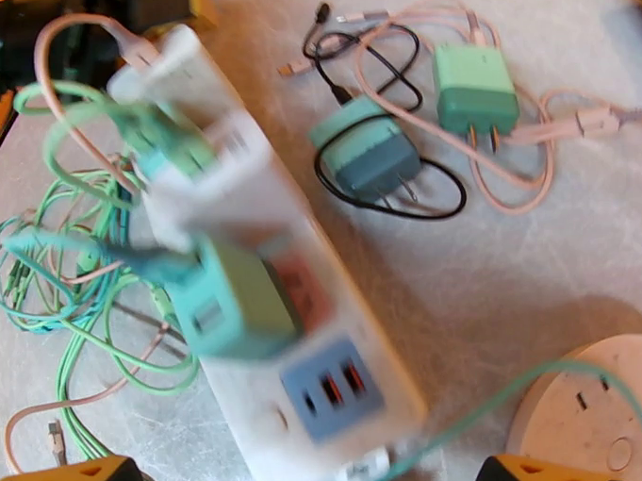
Which way across the photo must the plug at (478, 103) be dragged so that it reaches the white power strip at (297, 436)? Answer right or left. Answer in JSON.
=> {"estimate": "left"}
Hey, if I nudge the gripper 1 centimetre forward, are the fingertips going to end up past the white power strip? Answer in JSON.
=> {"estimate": false}
To reach the plug, which vertical direction in the picture must the white power strip travel? Answer in JSON.
=> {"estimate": "up"}
